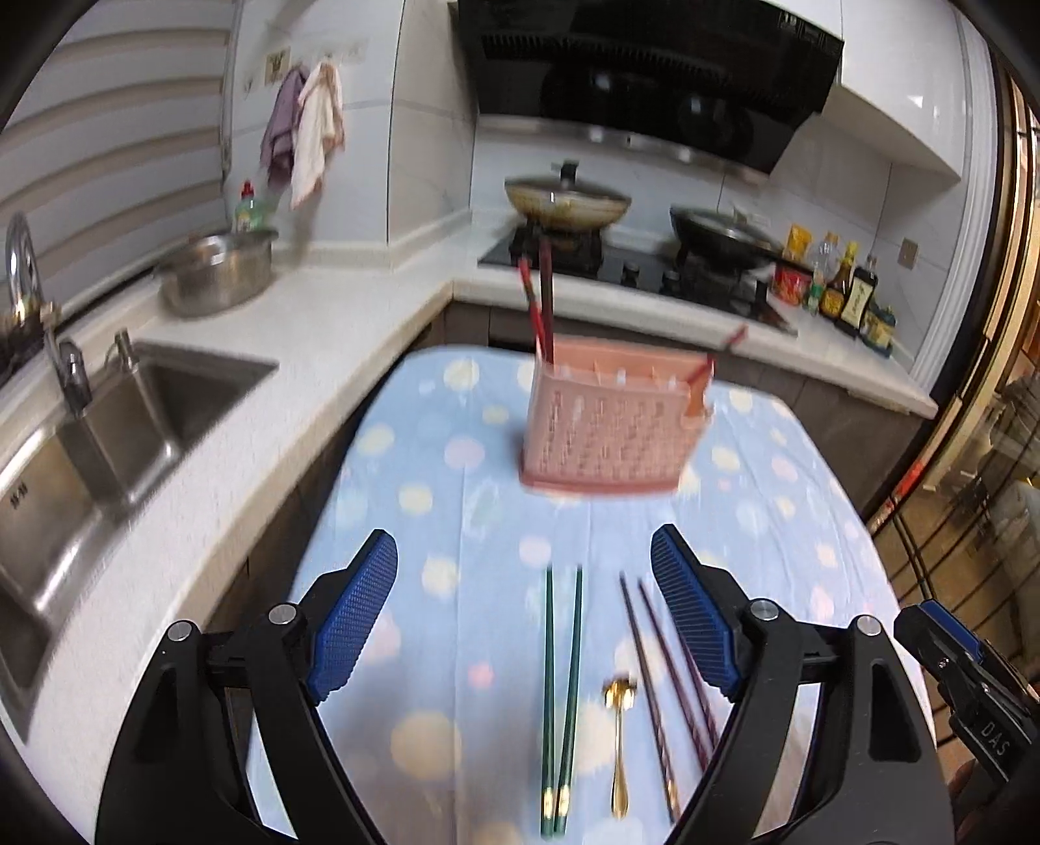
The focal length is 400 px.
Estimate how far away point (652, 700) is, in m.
0.25
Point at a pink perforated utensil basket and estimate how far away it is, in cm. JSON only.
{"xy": [619, 418], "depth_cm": 35.5}
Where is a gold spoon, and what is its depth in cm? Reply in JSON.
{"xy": [619, 693], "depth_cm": 24.6}
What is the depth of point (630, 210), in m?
1.09
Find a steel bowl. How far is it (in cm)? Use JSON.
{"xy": [207, 277], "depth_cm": 50.0}
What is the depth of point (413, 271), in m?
0.75
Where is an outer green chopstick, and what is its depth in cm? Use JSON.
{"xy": [576, 632], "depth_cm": 29.3}
